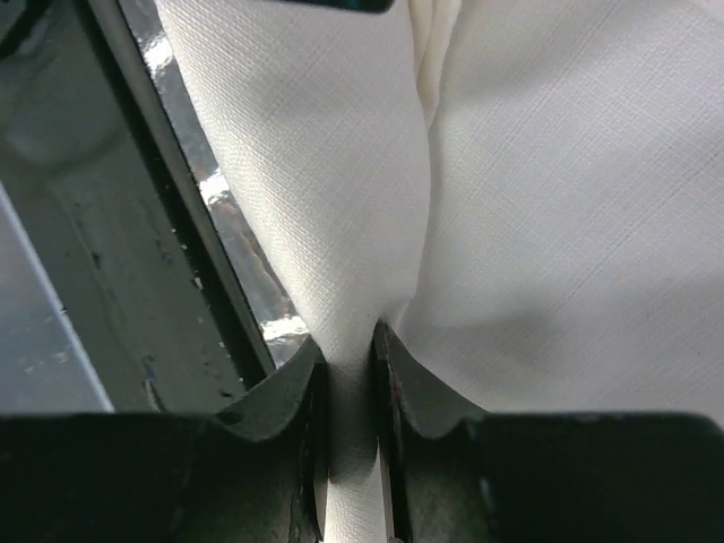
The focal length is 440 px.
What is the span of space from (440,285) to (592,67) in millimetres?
71

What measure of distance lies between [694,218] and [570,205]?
27mm

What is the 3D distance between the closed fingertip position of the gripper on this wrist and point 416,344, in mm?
22

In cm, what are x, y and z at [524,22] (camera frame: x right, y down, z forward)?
(4.0, -6.2, 10.8)

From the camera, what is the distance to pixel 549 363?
132 millimetres

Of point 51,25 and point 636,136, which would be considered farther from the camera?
point 51,25

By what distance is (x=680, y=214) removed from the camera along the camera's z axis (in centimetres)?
10.5

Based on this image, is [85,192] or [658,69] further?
[85,192]

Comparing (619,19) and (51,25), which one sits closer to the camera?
(619,19)

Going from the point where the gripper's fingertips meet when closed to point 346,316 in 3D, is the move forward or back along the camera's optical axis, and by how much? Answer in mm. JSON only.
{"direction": "back", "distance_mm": 35}

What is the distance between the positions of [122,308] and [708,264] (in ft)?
0.78

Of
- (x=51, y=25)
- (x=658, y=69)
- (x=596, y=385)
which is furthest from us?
(x=51, y=25)

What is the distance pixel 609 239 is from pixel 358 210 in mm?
66

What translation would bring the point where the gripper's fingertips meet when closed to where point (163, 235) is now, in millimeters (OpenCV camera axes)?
(-86, -37, 48)

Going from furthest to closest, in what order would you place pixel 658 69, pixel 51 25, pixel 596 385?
pixel 51 25 > pixel 596 385 > pixel 658 69

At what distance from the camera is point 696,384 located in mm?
114

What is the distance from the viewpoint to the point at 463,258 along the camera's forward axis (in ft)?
0.44

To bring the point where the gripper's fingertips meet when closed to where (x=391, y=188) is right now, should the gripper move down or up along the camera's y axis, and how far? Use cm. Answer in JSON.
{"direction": "up", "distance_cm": 4.2}

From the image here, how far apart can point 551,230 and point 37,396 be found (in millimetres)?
352

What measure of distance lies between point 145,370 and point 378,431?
0.540ft

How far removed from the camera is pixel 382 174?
0.368 feet

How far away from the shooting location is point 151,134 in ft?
0.60

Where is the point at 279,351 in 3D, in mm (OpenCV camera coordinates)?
(-33, 33, 185)

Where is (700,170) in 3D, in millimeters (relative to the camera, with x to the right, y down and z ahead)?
(78, -24, 101)

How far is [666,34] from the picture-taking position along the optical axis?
9.6 cm

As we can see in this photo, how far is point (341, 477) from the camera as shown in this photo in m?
0.12

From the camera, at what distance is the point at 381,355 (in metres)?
0.11
